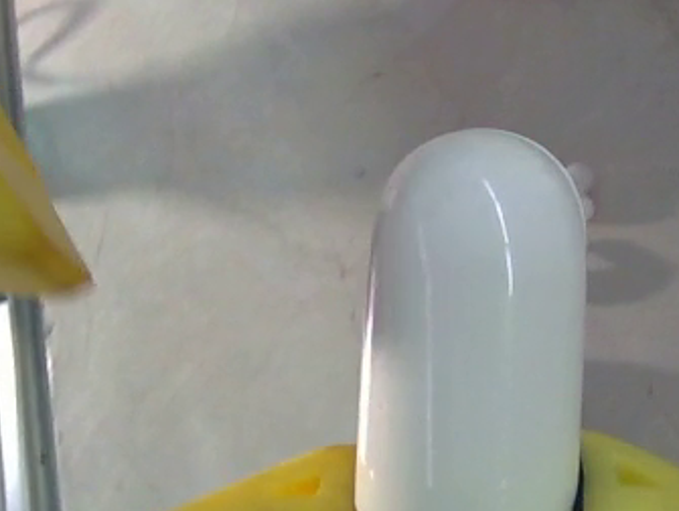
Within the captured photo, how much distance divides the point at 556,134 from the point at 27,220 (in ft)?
1.089

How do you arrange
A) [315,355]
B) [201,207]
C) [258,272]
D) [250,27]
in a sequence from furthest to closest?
[250,27]
[201,207]
[258,272]
[315,355]

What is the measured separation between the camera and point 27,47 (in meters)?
0.516

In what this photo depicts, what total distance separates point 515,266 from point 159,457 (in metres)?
0.329

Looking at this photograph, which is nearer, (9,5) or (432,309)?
(432,309)

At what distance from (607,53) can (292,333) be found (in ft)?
0.687

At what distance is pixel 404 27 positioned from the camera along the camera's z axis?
434 mm

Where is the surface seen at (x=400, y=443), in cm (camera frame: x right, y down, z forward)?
(0.6, 1.6, 7.2)

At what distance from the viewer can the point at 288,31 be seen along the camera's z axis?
45.7 cm

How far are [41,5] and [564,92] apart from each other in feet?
1.138

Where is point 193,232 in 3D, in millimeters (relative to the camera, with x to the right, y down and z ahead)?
(-73, -12, 417)

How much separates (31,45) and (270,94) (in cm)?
17.6

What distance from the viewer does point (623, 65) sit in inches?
15.05

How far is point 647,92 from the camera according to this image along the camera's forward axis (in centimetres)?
37.1

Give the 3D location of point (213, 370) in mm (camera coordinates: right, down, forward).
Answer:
(-56, 52, 381)

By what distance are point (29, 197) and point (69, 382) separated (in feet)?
1.121

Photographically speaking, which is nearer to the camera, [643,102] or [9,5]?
[643,102]

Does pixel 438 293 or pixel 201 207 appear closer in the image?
pixel 438 293

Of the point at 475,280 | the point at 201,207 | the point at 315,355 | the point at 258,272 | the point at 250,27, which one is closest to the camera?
the point at 475,280

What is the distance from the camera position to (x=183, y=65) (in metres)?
0.470

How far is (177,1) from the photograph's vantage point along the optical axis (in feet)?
1.625

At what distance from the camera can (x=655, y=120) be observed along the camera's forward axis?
1.194 feet

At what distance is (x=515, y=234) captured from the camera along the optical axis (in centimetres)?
6.9
